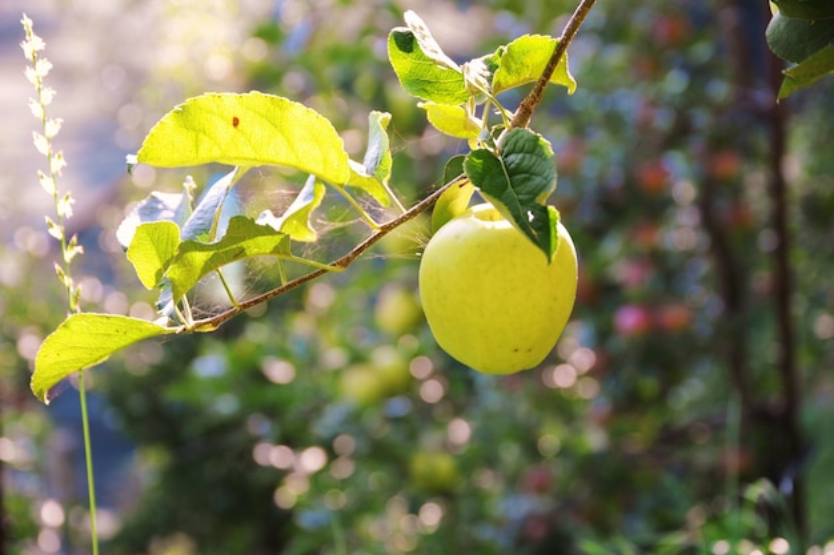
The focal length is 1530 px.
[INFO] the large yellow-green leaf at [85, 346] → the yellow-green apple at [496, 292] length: 18.7 centimetres.
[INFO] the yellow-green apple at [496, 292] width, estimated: 7.7 centimetres.
